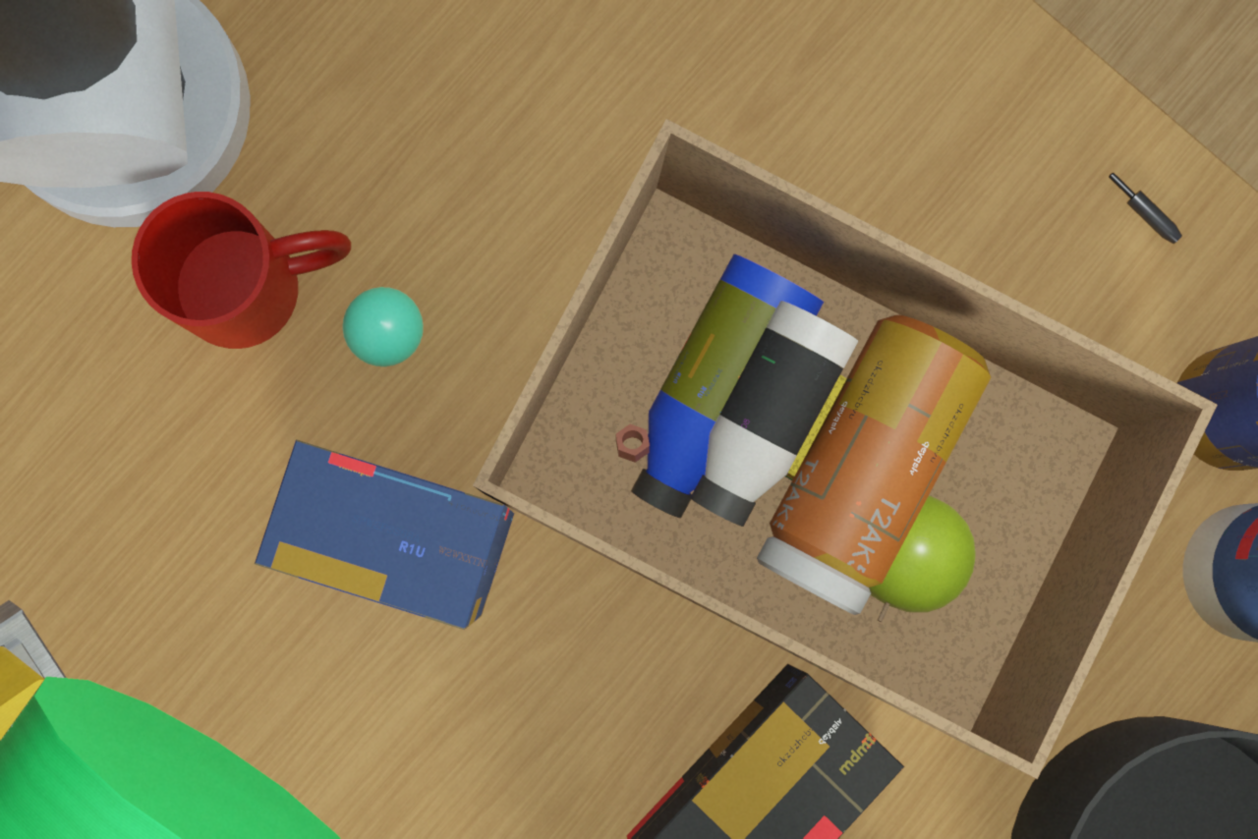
<question>What is the true 3D distance from the plug at column 1149, row 211 to the mug at column 222, row 267 in centimeters?</question>
<answer>51.5</answer>
<question>camera to the ball at column 382, row 326 distance pls
Answer in centimeters.</question>
<answer>82.8</answer>
<question>In this image, which is closer: the plug at column 1149, row 211 or the bottle at column 771, row 411?</question>
<answer>bottle</answer>
<question>Can you measure the bottle at column 771, row 411 to the ball at column 382, row 326 in centimeters?</question>
<answer>21.4</answer>
<question>Give the 3D distance separating the point at column 456, row 552 and the point at column 212, row 571. Answer in centimeters.</question>
<answer>21.2</answer>
<question>The mug at column 222, row 267 is how far from the camera in centimeters?</question>
<answer>86.6</answer>
<question>What is the true 3D distance from the point at column 190, row 93 to the point at column 1155, row 451 in centimeters?</question>
<answer>53.6</answer>
<question>How much extra depth does the point at column 1125, row 697 have over the point at column 456, row 552 in centimeters?</question>
<answer>16.6</answer>
